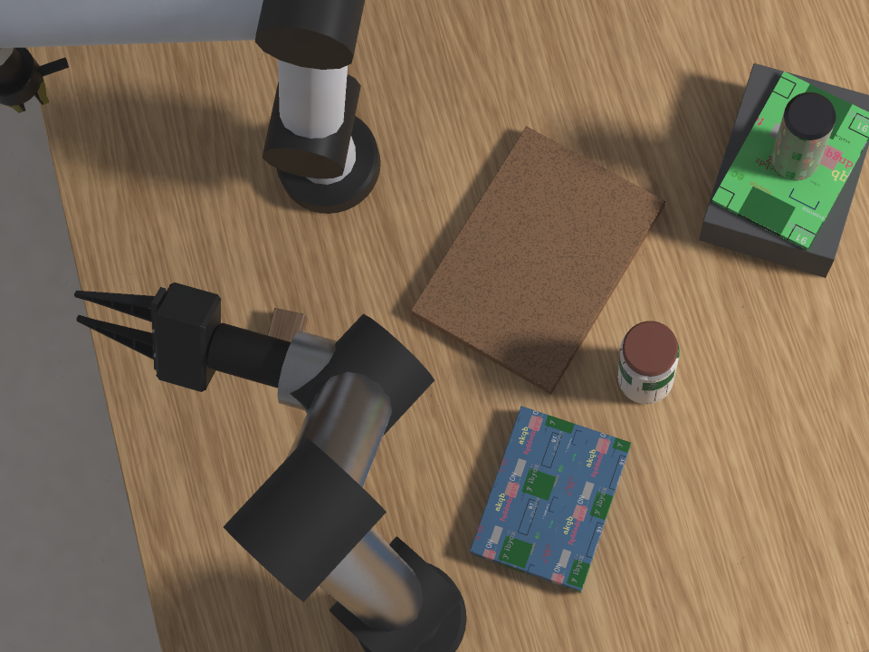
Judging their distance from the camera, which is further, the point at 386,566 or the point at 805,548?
the point at 805,548

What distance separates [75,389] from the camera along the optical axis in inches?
114.69

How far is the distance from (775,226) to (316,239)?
0.53 metres

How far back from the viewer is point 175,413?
1.99m

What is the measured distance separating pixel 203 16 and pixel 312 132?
0.860 feet

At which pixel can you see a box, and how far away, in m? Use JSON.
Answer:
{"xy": [538, 259], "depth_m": 1.974}

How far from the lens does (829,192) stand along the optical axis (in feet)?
6.25

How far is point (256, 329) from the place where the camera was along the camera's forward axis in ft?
6.58

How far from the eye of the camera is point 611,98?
6.692 ft

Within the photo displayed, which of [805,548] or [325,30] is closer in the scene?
[325,30]

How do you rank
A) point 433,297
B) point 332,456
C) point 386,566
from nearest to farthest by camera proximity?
point 332,456 → point 386,566 → point 433,297

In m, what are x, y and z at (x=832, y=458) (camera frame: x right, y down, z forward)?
(0.440, 0.147, 1.910)

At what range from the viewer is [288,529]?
4.556 ft

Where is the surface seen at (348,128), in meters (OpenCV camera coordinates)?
(-0.094, -0.217, 1.894)

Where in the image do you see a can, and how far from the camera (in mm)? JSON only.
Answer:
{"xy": [803, 136], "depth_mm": 1784}

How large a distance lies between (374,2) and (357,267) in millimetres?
336

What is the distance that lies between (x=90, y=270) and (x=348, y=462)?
2.272 feet

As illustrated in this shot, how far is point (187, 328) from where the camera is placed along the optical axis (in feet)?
5.19

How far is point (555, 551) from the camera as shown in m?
1.88
